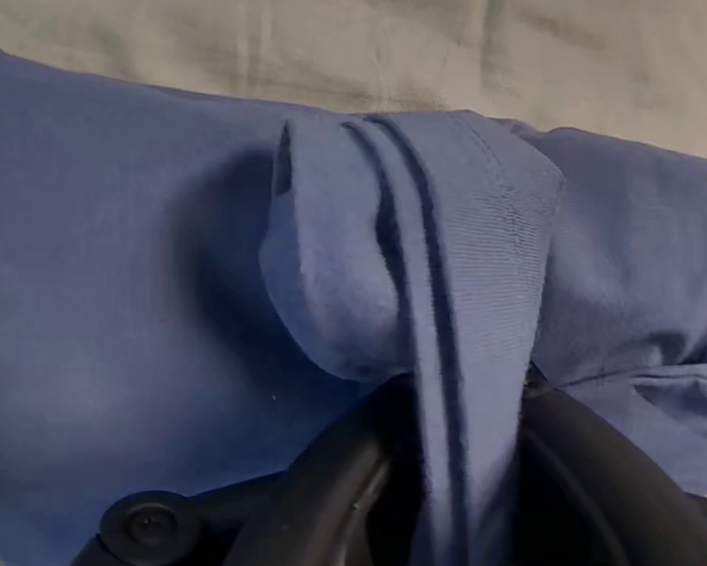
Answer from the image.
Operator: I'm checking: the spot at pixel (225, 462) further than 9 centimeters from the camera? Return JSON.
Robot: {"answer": true}
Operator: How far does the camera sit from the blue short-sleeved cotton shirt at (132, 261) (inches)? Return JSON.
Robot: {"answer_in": 4.4}
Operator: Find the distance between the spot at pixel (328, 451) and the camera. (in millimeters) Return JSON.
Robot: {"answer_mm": 78}
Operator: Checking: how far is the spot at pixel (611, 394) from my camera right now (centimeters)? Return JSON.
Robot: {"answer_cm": 13.0}
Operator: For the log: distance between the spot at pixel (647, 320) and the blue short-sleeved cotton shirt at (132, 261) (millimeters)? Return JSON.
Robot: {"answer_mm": 149}
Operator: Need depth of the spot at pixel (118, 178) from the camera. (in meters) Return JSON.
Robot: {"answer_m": 0.107}
